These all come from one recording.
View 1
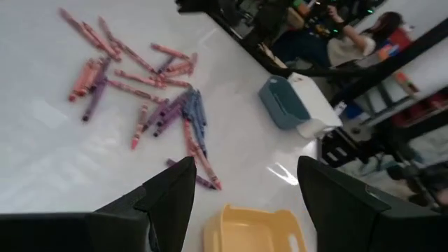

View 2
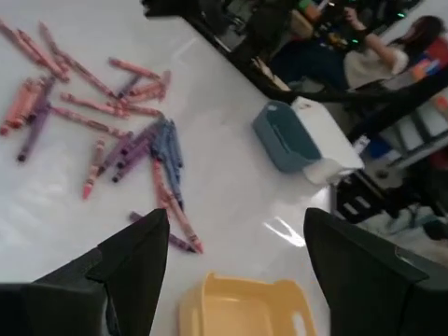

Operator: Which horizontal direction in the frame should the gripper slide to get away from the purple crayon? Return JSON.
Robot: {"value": "right"}
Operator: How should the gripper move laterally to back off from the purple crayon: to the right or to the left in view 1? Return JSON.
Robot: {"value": "right"}
